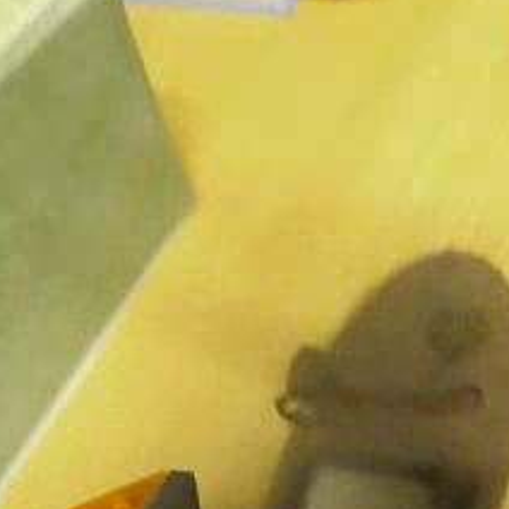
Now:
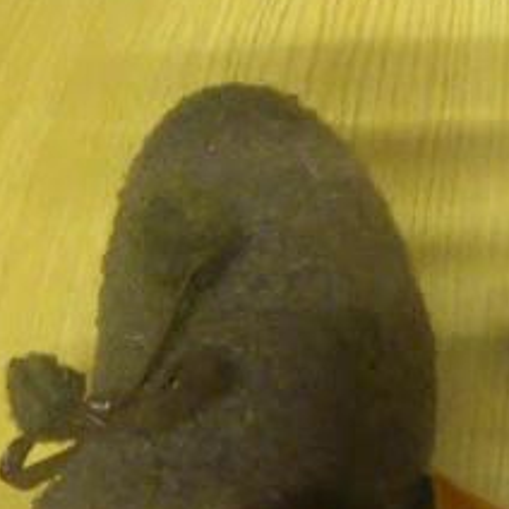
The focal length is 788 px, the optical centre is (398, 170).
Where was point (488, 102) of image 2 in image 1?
out of view
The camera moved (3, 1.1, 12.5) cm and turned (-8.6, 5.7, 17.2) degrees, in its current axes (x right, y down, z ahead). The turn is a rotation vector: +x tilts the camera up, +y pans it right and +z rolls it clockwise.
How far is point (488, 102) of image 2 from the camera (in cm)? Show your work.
Same point in image 1: out of view, so can't triangulate
Estimated depth ~ 25.1 cm
